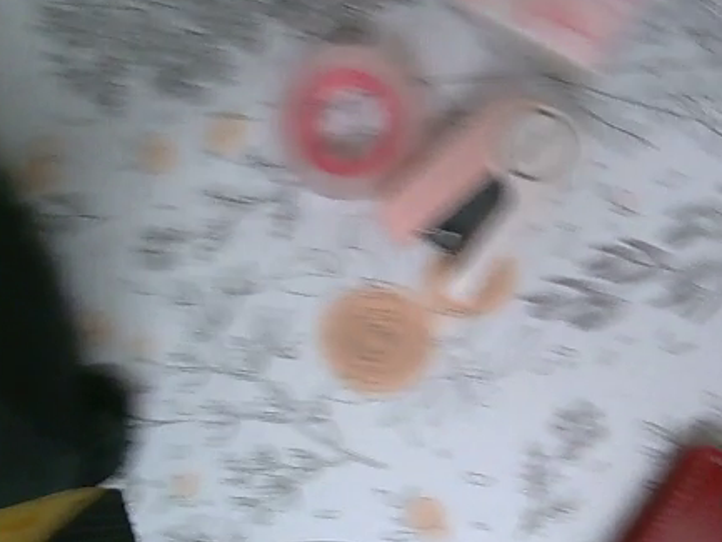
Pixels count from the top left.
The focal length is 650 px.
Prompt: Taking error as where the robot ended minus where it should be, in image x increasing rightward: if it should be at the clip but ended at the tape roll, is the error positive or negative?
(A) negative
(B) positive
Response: (A) negative

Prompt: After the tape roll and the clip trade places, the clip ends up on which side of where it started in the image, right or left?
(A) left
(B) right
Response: (A) left

